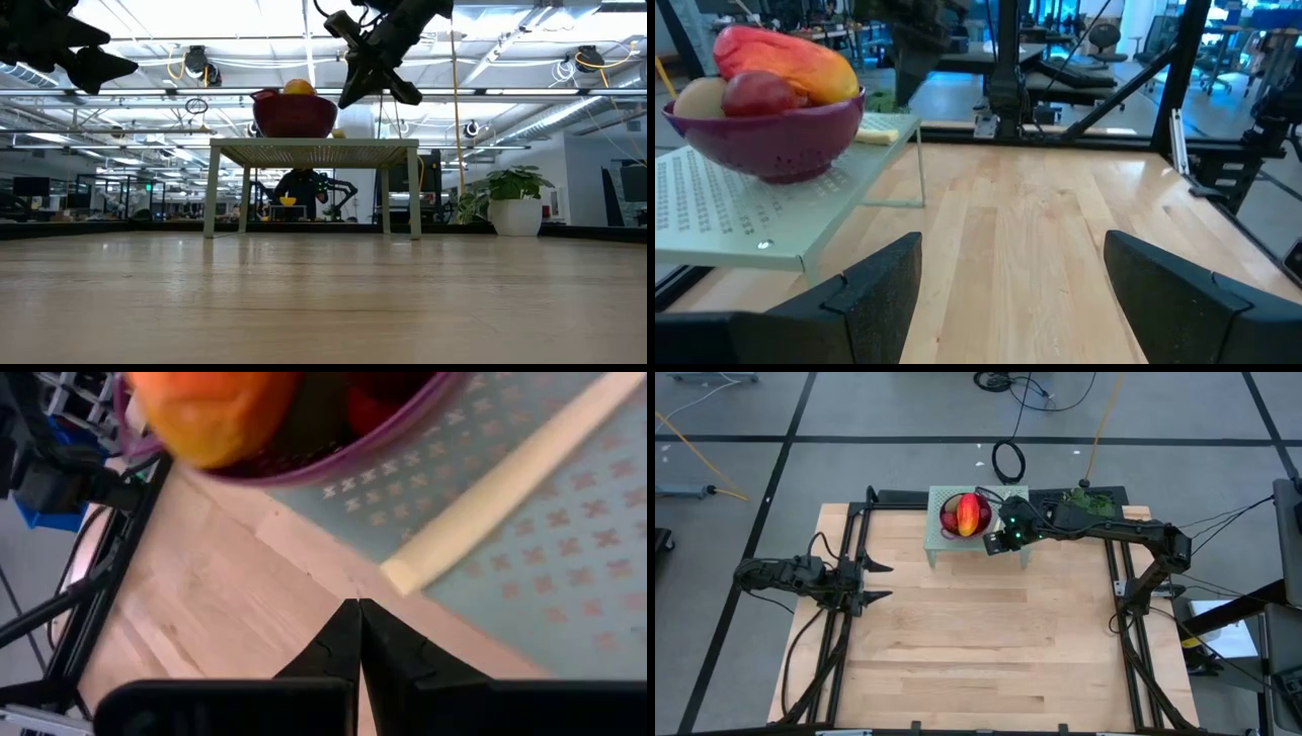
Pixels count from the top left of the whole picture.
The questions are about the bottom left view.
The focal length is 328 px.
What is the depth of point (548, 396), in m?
0.128
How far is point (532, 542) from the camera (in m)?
0.127
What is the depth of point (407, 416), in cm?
8.4
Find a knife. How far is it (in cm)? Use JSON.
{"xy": [506, 483], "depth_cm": 13.0}
